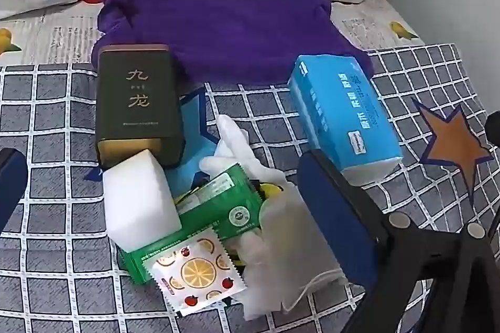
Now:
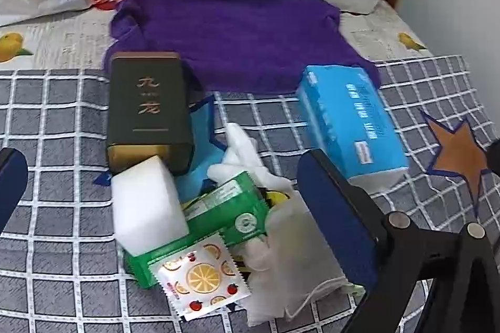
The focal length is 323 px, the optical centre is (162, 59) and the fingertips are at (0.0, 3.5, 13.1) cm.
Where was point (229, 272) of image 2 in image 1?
[224, 266]
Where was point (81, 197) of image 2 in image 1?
[73, 193]
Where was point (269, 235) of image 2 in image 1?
[264, 228]
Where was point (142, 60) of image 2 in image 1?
[131, 53]
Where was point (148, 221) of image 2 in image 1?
[140, 217]
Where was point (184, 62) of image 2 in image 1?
[173, 54]
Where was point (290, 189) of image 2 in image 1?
[283, 180]
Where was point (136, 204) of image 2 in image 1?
[128, 200]
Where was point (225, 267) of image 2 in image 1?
[219, 261]
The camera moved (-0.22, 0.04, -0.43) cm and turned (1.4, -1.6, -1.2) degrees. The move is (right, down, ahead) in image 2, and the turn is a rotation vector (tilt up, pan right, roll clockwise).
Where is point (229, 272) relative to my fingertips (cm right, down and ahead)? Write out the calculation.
Same point in image 1: (224, 266)
Lens distortion: too large to triangulate
Depth by eye ~ 21.3 cm
Right of the camera ~ 5.4 cm
Down from the camera ~ 17.0 cm
Offset = (right, down, depth) - fingertips = (5.4, 17.0, 21.3) - (0.0, 3.5, 13.1) = (5.4, 13.5, 8.2) cm
Between the fingers? no
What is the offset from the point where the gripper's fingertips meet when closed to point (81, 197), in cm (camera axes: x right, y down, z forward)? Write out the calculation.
Same point in image 1: (73, 193)
Lens distortion: too large to triangulate
Depth by eye ~ 28.8 cm
Right of the camera ~ -8.0 cm
Down from the camera ~ 13.5 cm
Offset = (right, down, depth) - fingertips = (-8.0, 13.5, 28.8) - (0.0, 3.5, 13.1) = (-8.0, 10.0, 15.7) cm
Between the fingers? no
